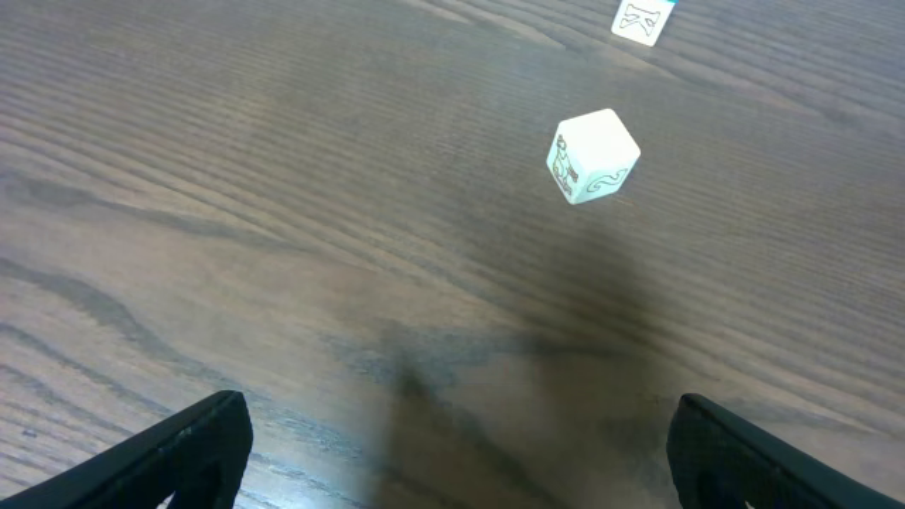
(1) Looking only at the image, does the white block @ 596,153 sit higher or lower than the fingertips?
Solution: higher
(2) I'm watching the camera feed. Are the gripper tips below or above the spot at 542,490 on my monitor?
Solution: above
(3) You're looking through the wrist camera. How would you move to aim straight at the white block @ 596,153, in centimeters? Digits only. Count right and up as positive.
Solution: 6.4, 2.2
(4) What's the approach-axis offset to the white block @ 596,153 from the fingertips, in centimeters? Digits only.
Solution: 13.6
